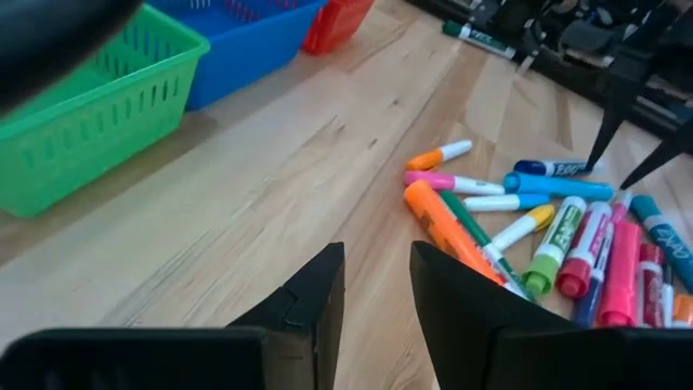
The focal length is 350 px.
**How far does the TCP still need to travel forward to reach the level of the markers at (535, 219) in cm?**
approximately 14.1 cm

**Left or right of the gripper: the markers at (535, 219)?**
right

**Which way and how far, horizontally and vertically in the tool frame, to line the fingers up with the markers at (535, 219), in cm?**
right 12.7 cm, down 4.7 cm

